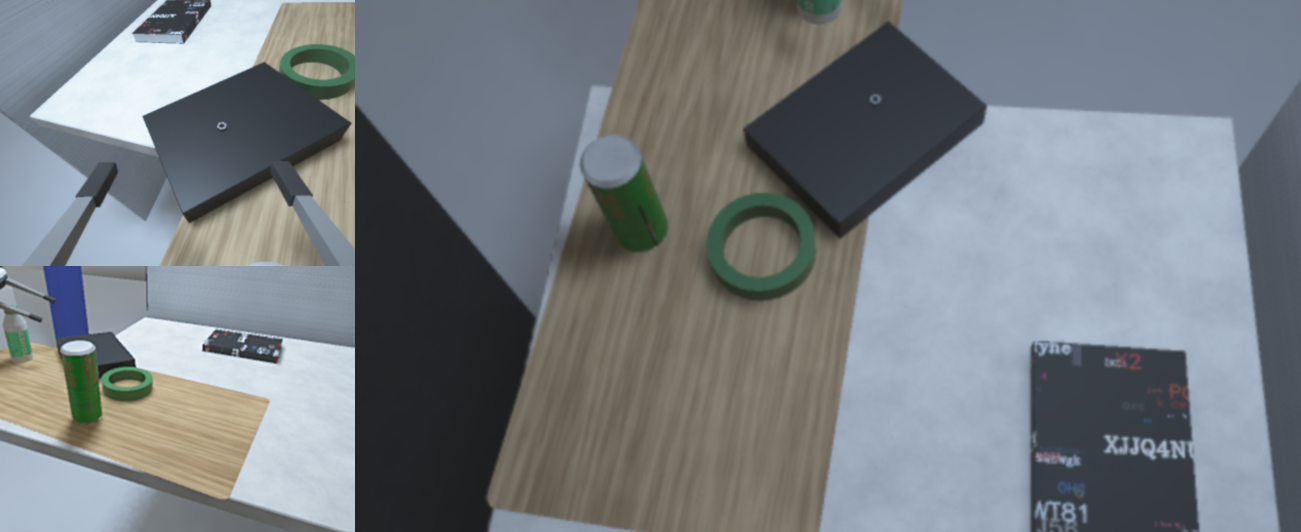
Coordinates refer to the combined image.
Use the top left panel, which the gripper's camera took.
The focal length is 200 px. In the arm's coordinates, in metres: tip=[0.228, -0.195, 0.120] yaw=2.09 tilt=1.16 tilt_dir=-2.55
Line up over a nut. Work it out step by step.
Nut: at (221, 124)
Where the gripper would land if it went straight down: (211, 218)
Offset right in the picture ≈ 0.021 m
Offset up in the picture ≈ 0.094 m
Picture right, in the arm's axes = (cos(yaw), sin(yaw)) = (cos(2.09), sin(2.09)) = (-0.496, 0.868)
Picture up, in the arm's axes = (-sin(yaw), cos(yaw)) = (-0.868, -0.496)
Move = offset right × picture right + offset up × picture up = 0.021 × (-0.496, 0.868) + 0.094 × (-0.868, -0.496) = (-0.092, -0.028) m
New position = tip + move = (0.228, -0.195) + (-0.092, -0.028) = (0.136, -0.223) m
Distance to move = √((-0.092)² + (-0.028)²) = 0.096 m
Lined up already (within 0.02 m)? 0.096 ≥ 0.02, so no
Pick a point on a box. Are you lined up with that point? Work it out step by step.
Box: at (247, 140)
Where the gripper would land if it went straight down: (211, 218)
Offset right in the picture ≈ 0.047 m
Offset up in the picture ≈ 0.070 m
Picture right, in the arm's axes = (cos(yaw), sin(yaw)) = (cos(2.09), sin(2.09)) = (-0.496, 0.868)
Picture up, in the arm's axes = (-sin(yaw), cos(yaw)) = (-0.868, -0.496)
Move = offset right × picture right + offset up × picture up = 0.047 × (-0.496, 0.868) + 0.070 × (-0.868, -0.496) = (-0.084, 0.006) m
New position = tip + move = (0.228, -0.195) + (-0.084, 0.006) = (0.144, -0.189) m
Distance to move = √((-0.084)² + 0.006²) = 0.084 m
Lined up (within 0.02 m)? 0.084 ≥ 0.02, so no
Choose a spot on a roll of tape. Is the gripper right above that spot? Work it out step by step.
Roll of tape: at (324, 58)
Where the gripper would land if it went straight down: (211, 218)
Offset right in the picture ≈ 0.195 m
Offset up in the picture ≈ 0.229 m
Picture right, in the arm's axes = (cos(yaw), sin(yaw)) = (cos(2.09), sin(2.09)) = (-0.496, 0.868)
Picture up, in the arm's axes = (-sin(yaw), cos(yaw)) = (-0.868, -0.496)
Move = offset right × picture right + offset up × picture up = 0.195 × (-0.496, 0.868) + 0.229 × (-0.868, -0.496) = (-0.295, 0.056) m
New position = tip + move = (0.228, -0.195) + (-0.295, 0.056) = (-0.067, -0.139) m
Distance to move = √((-0.295)² + 0.056²) = 0.300 m
Lined up (within 0.02 m)? 0.300 ≥ 0.02, so no
